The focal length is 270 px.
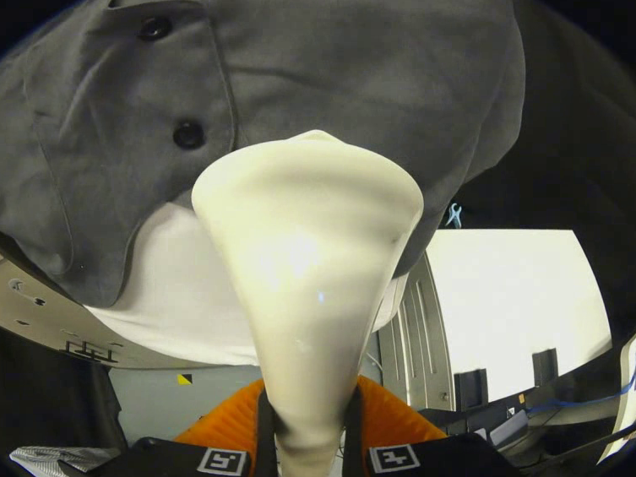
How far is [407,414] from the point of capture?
0.081 meters

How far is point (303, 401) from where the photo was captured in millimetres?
92

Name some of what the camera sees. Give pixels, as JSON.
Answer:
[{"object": "garment steamer", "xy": [307, 267]}, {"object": "blue cable", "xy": [585, 403]}, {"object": "grey shirt", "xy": [286, 65]}, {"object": "bright white wall", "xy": [505, 292]}]

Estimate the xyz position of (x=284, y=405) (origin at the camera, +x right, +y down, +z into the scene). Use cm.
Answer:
(-1.4, 8.1, 9.4)

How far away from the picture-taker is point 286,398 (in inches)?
3.70

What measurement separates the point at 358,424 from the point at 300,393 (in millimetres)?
29

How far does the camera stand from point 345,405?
97 millimetres

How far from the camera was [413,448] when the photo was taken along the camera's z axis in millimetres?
53

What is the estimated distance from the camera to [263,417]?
8.5 centimetres

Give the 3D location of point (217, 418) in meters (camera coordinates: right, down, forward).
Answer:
(-0.041, 0.083, 0.081)

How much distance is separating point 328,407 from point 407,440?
4.0 cm

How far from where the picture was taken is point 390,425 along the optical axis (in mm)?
74

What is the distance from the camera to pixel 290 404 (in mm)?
93
